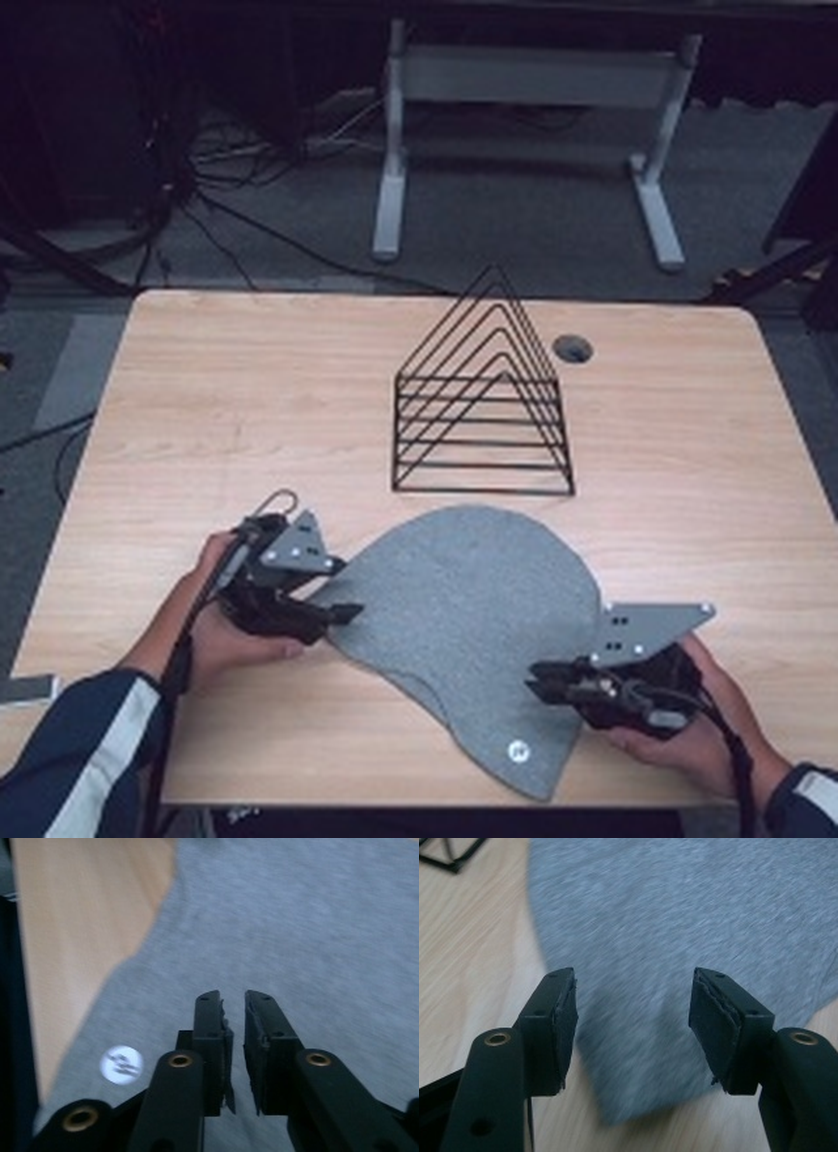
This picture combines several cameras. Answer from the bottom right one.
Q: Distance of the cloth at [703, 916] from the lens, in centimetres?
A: I'd say 14.6 cm.
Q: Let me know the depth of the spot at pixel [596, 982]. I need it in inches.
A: Close to 4.7 in.
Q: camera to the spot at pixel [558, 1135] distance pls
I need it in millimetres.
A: That's 105 mm.
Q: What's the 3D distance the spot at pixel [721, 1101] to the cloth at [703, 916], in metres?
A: Around 0.088 m.
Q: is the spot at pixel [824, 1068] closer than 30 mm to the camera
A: No
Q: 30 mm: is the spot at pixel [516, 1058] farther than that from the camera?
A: Yes
